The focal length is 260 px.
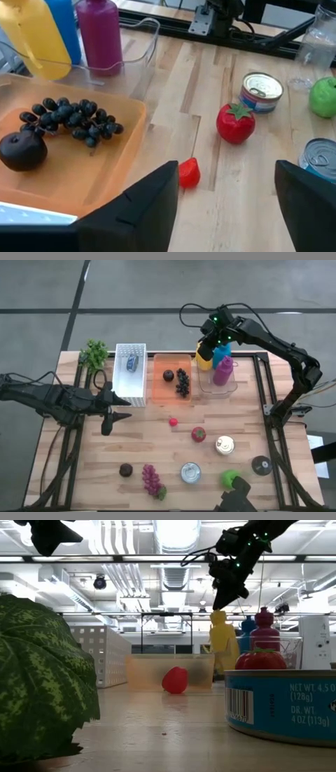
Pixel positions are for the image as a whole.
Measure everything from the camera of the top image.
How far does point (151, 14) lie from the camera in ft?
2.48

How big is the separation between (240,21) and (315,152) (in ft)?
1.69

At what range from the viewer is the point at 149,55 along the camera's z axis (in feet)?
1.98

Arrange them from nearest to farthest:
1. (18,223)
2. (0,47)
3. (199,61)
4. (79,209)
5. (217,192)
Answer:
(18,223) → (79,209) → (217,192) → (0,47) → (199,61)

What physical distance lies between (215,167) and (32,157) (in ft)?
0.86

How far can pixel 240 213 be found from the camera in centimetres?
36.0

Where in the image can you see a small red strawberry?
(189, 172)

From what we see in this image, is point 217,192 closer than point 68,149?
Yes

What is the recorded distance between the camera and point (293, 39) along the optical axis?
0.62 metres

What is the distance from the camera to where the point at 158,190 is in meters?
0.08

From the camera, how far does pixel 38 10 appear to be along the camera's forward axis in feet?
1.43

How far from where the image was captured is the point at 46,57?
1.535 ft

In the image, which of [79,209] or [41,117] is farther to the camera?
[41,117]

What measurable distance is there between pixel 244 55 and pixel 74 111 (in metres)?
0.44

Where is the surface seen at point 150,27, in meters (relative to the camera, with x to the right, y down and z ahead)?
(-0.045, -0.267, 0.716)

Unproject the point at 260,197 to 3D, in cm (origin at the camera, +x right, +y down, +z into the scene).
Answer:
(14.0, 10.9, 37.8)

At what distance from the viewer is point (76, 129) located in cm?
43.0

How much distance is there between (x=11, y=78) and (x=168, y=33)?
0.39m
